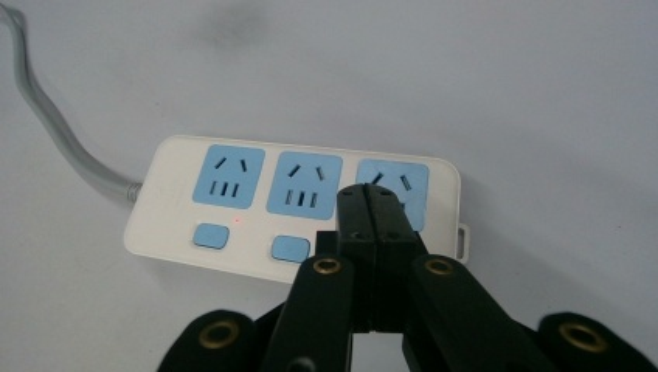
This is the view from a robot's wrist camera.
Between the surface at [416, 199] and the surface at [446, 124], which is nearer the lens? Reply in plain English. It looks like the surface at [416, 199] is nearer.
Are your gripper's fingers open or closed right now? Closed together
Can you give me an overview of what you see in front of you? A white power strip with blue socket panels and blue switches lies on a plain, pale surface, with a grey cable running off to the upper left. My black gripper reaches in from the bottom and covers part of the strip's right side.
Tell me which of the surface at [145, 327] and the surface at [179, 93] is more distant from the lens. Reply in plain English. I'd go with the surface at [179, 93].
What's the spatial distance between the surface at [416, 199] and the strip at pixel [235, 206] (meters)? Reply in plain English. They're about 0.089 m apart.
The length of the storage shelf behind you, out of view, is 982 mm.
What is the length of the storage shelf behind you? The storage shelf behind me is 982 mm long.
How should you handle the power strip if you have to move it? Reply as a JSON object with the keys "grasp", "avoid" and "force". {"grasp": "hold the white casing across its long edges", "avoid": "poking into the socket slots, pressing the switches or pulling on the cable", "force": "gentle but firm"}
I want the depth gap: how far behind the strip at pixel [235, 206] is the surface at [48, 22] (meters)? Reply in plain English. The surface at [48, 22] sits 0.134 m further back.
